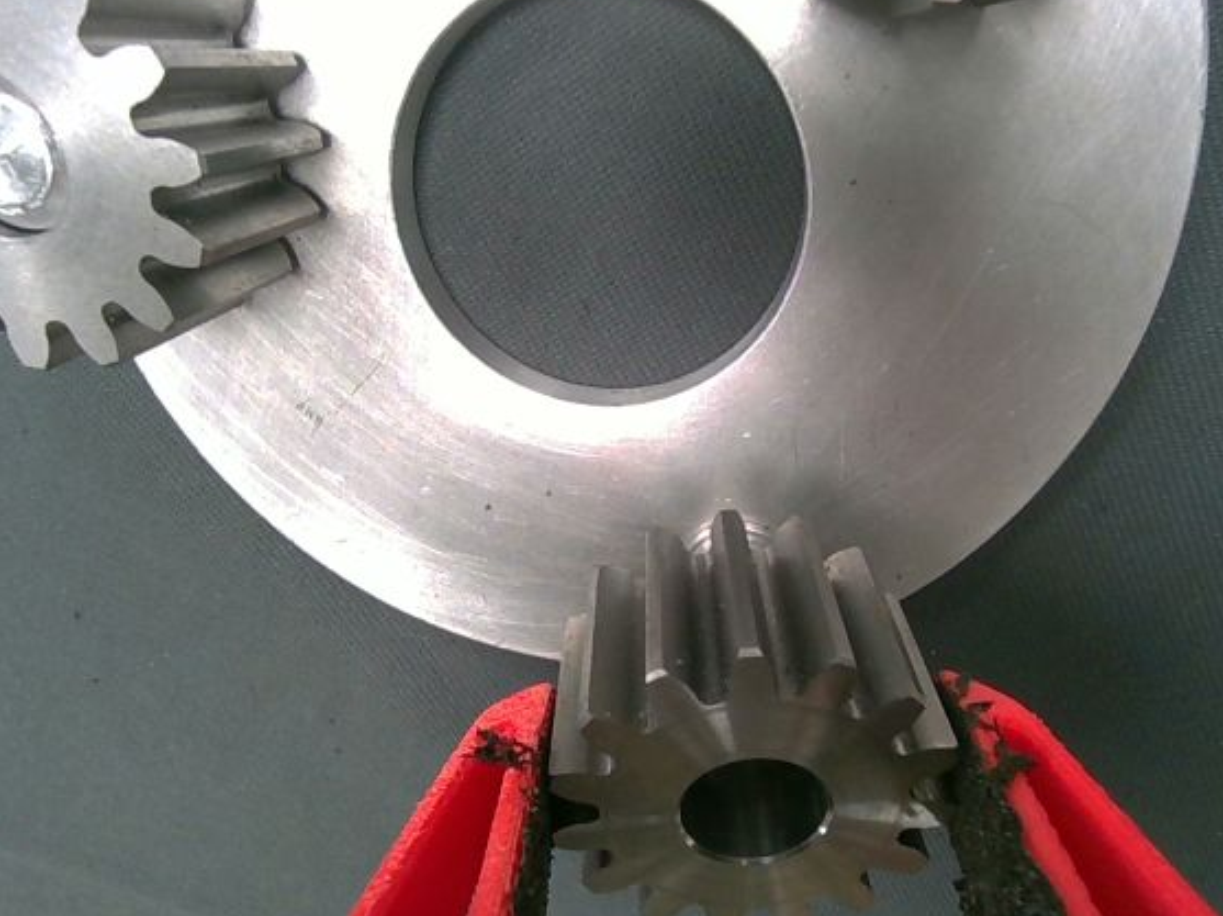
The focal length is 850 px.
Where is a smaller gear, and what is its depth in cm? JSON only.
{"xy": [754, 739], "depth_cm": 8.0}
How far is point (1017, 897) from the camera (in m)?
0.071
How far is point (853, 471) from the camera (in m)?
0.117
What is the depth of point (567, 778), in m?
0.081
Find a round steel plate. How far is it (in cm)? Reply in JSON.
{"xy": [1002, 152], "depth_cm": 9.7}
